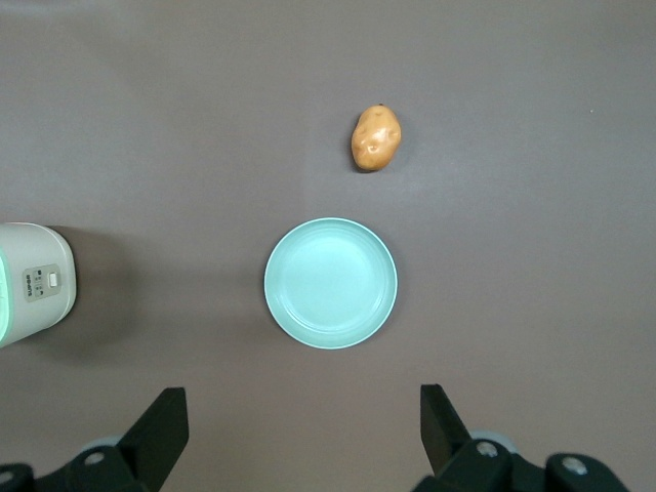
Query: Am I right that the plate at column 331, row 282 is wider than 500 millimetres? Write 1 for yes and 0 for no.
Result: 0
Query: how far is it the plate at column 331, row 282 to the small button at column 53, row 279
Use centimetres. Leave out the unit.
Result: 38.9
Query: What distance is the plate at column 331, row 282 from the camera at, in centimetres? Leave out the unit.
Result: 60.5
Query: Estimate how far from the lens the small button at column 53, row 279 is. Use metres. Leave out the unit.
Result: 0.541
